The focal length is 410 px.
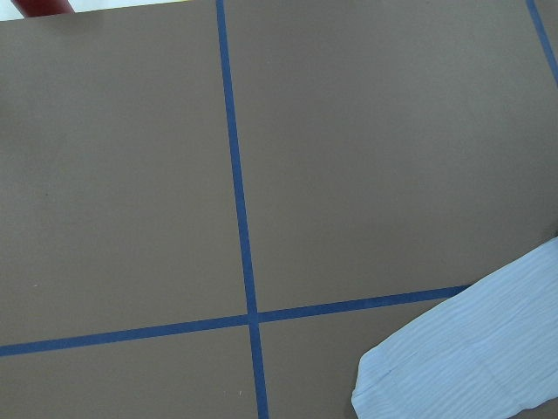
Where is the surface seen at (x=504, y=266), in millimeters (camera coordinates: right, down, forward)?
(238, 58, 428)

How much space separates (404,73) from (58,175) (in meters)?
0.420

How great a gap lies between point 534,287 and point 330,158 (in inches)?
9.93

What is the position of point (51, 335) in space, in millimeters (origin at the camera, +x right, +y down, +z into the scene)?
(-230, 125, 408)

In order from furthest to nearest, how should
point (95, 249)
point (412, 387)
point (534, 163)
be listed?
point (534, 163) > point (95, 249) > point (412, 387)

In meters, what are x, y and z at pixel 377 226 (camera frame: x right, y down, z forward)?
(0.106, 0.016, 0.441)

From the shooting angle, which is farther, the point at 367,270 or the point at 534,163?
the point at 534,163

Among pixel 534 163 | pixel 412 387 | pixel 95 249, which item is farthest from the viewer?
pixel 534 163

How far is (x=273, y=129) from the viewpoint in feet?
1.545

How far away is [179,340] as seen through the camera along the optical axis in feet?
1.337

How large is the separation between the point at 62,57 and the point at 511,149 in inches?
21.54

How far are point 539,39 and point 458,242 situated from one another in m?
0.293

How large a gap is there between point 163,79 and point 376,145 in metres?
0.265

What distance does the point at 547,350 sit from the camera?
40.3 centimetres

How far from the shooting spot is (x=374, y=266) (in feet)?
1.407

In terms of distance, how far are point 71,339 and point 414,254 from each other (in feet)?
1.194

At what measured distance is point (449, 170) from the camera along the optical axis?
459mm

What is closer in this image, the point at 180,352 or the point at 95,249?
the point at 180,352

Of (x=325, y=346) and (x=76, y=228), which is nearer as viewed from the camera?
(x=325, y=346)

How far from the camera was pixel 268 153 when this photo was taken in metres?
0.463

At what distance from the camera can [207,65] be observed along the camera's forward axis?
49.4 cm

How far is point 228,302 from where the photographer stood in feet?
1.371

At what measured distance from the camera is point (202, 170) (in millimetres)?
457
